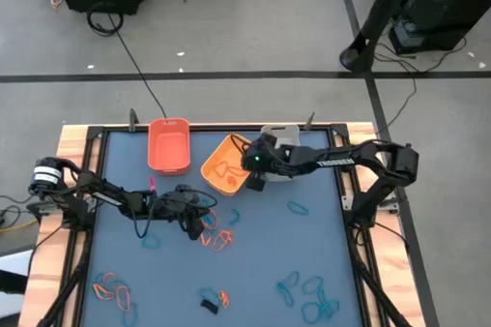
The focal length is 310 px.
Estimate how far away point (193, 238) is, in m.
0.918
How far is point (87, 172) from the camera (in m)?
0.718
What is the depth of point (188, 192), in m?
0.915
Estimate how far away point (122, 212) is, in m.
0.840
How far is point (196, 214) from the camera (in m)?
0.947
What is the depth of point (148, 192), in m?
0.874
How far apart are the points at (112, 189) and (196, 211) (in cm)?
27.9
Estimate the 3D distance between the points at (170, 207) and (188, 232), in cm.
13.6
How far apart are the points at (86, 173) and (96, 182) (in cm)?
3.1
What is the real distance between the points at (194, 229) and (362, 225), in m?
0.515
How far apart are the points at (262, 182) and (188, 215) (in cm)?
25.7
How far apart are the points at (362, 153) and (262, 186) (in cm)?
35.6
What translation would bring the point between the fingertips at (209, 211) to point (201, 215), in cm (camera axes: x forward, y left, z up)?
-2.9, 2.4, -0.9
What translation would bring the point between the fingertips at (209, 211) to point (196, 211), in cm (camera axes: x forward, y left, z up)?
-6.4, 3.8, 0.8
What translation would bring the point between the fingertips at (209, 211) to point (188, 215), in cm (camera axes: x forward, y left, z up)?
-7.6, 6.1, -0.3
